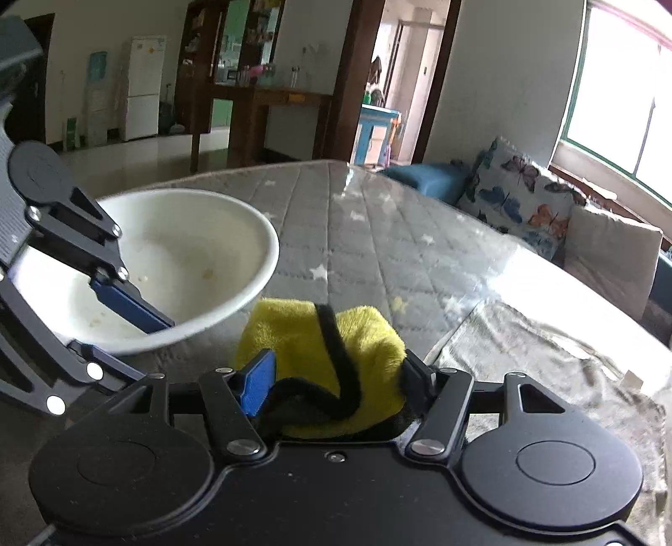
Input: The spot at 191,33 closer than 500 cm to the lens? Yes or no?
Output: yes
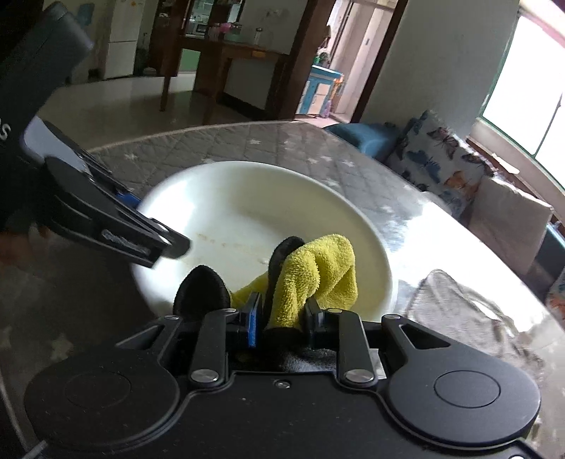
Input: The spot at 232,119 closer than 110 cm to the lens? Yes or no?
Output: no
